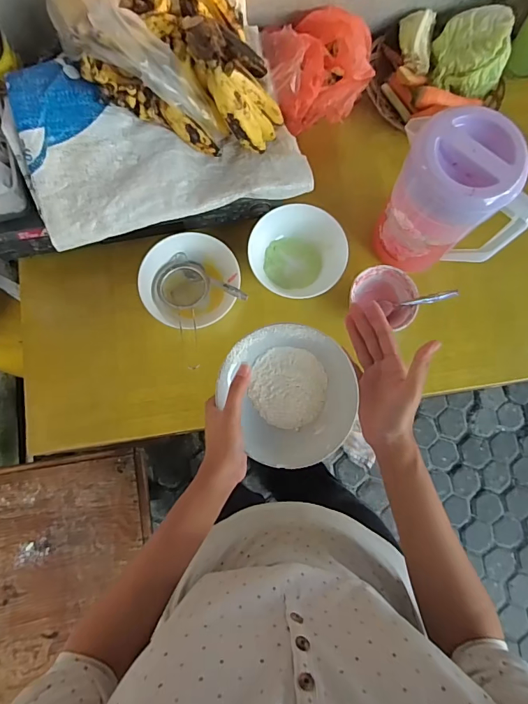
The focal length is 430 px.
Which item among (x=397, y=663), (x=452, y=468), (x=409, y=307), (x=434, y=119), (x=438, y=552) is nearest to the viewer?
(x=397, y=663)

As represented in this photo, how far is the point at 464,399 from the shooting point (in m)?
1.400

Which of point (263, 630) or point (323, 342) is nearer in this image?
point (263, 630)

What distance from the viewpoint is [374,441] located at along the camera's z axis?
44.2cm

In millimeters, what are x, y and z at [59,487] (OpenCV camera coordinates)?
(-406, 268, 843)

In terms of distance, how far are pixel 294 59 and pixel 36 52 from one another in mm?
392

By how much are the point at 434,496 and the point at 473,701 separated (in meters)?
0.182

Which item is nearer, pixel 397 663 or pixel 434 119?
pixel 397 663

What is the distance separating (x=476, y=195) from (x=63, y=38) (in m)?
0.530

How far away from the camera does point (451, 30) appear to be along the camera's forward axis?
0.678m

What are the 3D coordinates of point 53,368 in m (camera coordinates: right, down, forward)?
(-0.314, 0.024, 0.635)

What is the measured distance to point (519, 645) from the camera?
1285 millimetres

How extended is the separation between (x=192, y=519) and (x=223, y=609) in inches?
4.00

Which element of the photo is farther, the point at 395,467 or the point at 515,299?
the point at 515,299

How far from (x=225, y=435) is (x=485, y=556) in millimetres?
1304

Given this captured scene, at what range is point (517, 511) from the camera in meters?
1.348

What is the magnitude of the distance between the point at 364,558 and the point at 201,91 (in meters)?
0.577

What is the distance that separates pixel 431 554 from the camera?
413mm

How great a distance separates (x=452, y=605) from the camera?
40.1 centimetres

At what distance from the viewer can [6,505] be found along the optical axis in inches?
32.95

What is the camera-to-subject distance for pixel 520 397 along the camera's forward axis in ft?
4.588

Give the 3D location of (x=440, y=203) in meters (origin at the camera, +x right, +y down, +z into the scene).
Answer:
(0.203, -0.171, 0.491)

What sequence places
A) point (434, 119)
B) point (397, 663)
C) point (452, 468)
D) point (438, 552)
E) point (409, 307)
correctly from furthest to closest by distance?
point (452, 468) → point (409, 307) → point (434, 119) → point (438, 552) → point (397, 663)
